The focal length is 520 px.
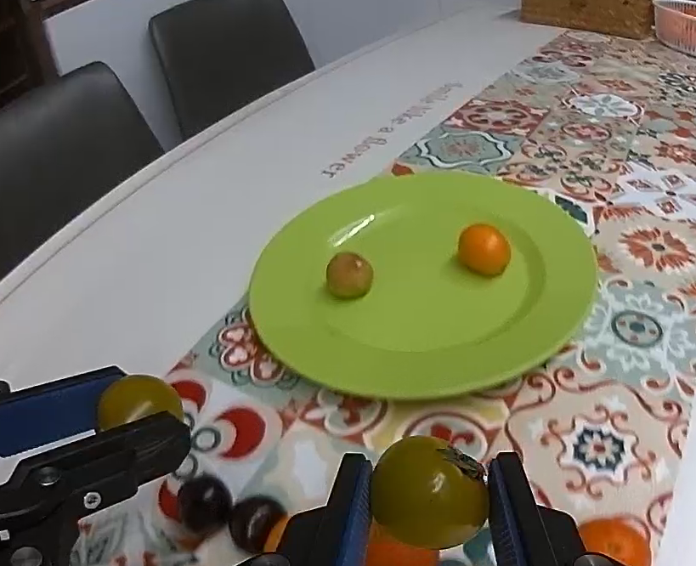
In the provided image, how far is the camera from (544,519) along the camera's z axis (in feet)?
0.282

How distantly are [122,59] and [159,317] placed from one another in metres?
0.864

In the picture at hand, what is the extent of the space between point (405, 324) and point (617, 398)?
128mm

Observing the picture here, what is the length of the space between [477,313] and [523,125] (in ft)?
0.985

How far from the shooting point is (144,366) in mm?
325

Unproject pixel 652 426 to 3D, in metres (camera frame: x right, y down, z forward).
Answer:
(0.151, 0.071, 0.223)

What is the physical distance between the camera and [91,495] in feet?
0.351

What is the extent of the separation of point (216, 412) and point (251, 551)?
98mm

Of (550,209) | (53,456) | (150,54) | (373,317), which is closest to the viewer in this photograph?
(53,456)

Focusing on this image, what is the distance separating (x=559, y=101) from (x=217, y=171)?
39.5 cm

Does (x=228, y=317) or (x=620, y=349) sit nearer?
(x=620, y=349)

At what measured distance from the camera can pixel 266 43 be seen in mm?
1146

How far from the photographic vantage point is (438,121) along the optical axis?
54.2cm

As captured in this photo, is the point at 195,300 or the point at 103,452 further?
the point at 195,300

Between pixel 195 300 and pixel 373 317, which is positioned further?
pixel 195 300

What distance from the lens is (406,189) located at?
399 millimetres

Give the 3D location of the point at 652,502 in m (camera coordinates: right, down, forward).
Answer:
(0.136, 0.099, 0.193)

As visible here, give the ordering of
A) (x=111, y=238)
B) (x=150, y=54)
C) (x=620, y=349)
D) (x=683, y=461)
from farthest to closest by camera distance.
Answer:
(x=150, y=54)
(x=111, y=238)
(x=620, y=349)
(x=683, y=461)

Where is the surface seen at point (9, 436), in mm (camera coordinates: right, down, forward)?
(-109, 44, 135)

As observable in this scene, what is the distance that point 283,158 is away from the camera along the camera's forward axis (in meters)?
0.531

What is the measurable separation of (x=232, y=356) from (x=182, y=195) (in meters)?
0.256

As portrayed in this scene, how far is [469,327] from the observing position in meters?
0.293

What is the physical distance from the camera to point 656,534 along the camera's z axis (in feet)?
0.591
